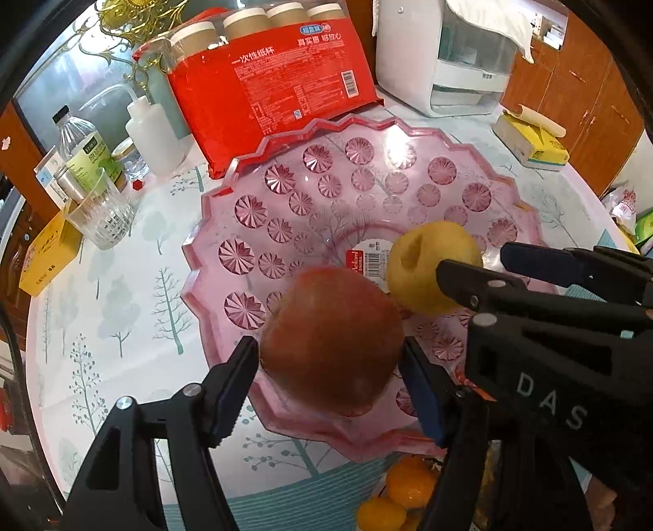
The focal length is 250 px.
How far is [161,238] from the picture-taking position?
0.244 metres

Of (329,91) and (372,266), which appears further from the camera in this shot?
(329,91)

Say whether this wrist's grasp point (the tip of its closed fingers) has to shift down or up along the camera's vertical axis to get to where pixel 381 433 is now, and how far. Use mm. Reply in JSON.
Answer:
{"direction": "down", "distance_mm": 41}

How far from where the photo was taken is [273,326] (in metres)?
0.091

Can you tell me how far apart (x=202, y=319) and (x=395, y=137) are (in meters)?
0.232

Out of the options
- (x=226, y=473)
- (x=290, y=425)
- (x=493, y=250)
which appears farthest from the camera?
(x=493, y=250)

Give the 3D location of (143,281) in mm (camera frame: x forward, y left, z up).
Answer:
(220, 196, -4)

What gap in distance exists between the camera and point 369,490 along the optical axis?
5.26 inches

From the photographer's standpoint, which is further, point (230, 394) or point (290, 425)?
point (290, 425)

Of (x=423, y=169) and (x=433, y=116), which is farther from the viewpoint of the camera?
(x=433, y=116)

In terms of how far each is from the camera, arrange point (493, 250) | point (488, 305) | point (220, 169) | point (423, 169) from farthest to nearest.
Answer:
point (220, 169) > point (423, 169) > point (493, 250) > point (488, 305)

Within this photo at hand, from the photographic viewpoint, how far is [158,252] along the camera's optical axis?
235 millimetres

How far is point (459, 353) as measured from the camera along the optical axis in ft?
0.488

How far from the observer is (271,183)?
20.6 centimetres

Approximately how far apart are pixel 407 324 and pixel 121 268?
1.034 ft

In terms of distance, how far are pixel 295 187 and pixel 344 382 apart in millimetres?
184

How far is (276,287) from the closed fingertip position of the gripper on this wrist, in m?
0.070

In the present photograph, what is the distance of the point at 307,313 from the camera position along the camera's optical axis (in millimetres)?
83

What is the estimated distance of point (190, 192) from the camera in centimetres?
27.4

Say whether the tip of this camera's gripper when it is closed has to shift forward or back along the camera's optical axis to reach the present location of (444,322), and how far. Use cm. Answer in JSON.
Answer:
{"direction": "forward", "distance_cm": 4.3}

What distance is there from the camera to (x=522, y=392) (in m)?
0.039

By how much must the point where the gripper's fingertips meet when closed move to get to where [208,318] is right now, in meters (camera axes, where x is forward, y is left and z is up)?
(0.002, 0.067, 0.011)

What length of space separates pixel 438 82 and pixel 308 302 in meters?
0.385

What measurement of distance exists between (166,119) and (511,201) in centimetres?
42.4

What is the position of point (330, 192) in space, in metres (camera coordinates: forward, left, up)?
(0.231, -0.006, 0.081)

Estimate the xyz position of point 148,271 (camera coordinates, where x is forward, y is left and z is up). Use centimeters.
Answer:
(22.5, 19.3, 0.6)

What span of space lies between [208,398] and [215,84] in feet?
0.923
